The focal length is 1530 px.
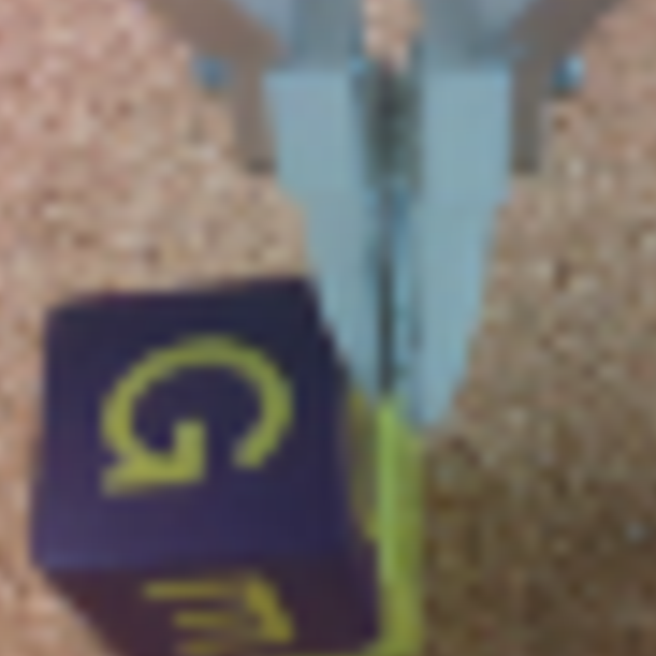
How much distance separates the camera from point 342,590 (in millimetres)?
175

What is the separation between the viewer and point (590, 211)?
264 mm

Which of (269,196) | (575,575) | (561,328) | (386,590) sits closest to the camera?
(386,590)

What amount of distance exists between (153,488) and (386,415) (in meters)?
0.05

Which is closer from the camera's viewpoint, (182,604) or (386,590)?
(182,604)

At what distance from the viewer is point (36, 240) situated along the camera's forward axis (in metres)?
0.28

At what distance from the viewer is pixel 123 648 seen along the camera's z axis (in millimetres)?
187

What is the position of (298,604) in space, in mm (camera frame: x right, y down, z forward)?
(-3, 32, 177)

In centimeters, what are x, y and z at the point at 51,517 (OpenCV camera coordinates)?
(-3.0, 2.1, 16.9)

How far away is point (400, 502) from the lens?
0.21 meters

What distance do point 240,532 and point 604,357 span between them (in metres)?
0.10

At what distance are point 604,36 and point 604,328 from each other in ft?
0.21

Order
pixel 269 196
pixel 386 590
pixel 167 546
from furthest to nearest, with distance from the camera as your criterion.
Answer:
pixel 269 196, pixel 386 590, pixel 167 546

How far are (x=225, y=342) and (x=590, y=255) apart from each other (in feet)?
0.33

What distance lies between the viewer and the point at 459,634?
22.9 cm

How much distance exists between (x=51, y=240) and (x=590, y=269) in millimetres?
96

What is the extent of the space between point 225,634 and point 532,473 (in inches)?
2.86

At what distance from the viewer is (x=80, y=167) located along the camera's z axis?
0.28m

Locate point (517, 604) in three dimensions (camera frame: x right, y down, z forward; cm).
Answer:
(2.9, 4.2, 23.0)

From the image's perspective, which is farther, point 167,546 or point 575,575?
point 575,575

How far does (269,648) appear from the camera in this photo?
190mm

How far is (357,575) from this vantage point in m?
0.17

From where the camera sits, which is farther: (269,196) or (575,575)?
(269,196)
